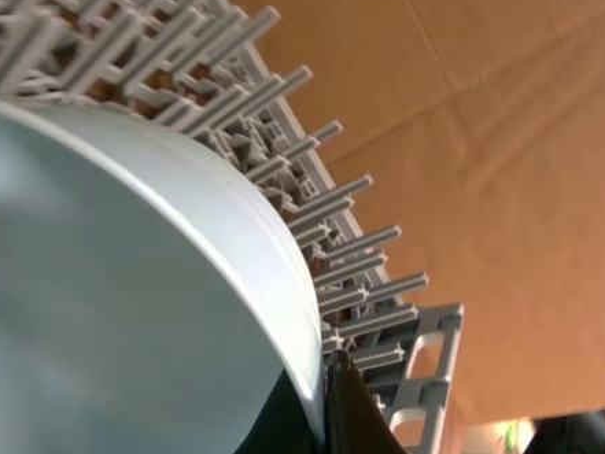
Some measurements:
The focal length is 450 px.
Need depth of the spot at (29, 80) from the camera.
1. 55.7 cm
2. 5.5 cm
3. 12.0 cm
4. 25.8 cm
4. 25.8 cm
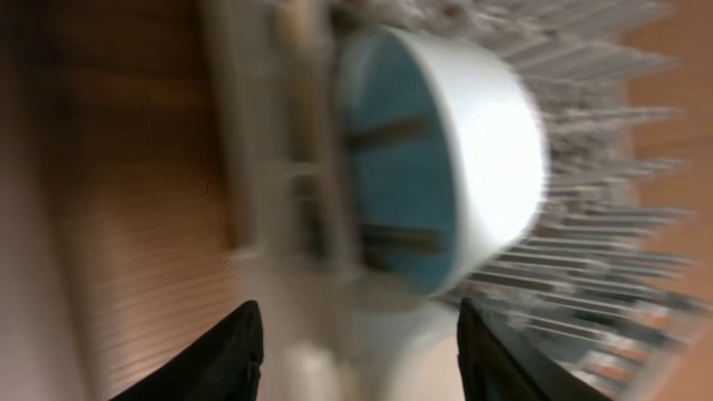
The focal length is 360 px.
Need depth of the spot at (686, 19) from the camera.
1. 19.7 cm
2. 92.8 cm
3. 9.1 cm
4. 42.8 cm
4. 42.8 cm
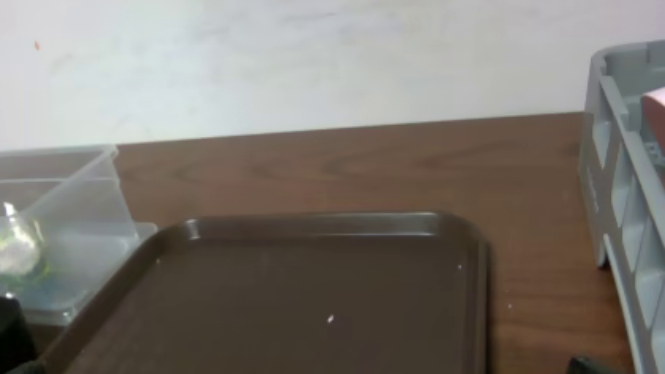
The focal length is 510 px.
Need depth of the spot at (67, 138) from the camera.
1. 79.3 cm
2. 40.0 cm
1. 79.3 cm
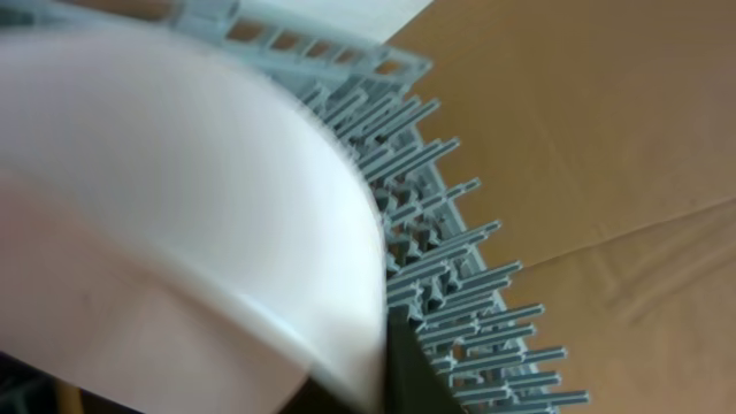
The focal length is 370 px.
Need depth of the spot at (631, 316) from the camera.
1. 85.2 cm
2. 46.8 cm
2. 46.8 cm
